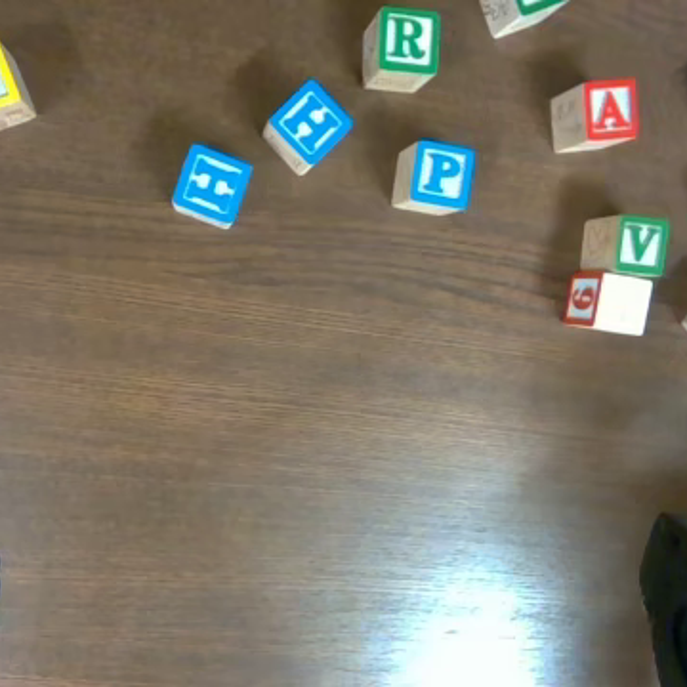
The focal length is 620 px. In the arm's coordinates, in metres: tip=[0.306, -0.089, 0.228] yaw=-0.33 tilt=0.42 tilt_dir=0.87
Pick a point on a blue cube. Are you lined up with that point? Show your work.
Blue cube: at (216, 174)
Where the gripper would land: (225, 377)
Offset right in the image ≈ -0.007 m
Offset up in the image ≈ 0.099 m
Image right, in the arm's axes = (cos(yaw), sin(yaw)) = (cos(-0.33), sin(-0.33)) = (0.946, -0.324)
Image up, in the arm's axes = (-sin(yaw), cos(yaw)) = (0.324, 0.946)
Move = offset right · image right + offset up · image up = -0.007 · (0.946, -0.324) + 0.099 · (0.324, 0.946) = (0.025, 0.096) m
New position = tip + move = (0.306, -0.089) + (0.025, 0.096) = (0.331, 0.007) m
Length of the move = √(0.025² + 0.096²) = 0.099 m
Lined up (within 0.02 m)? 0.099 ≥ 0.02, so no
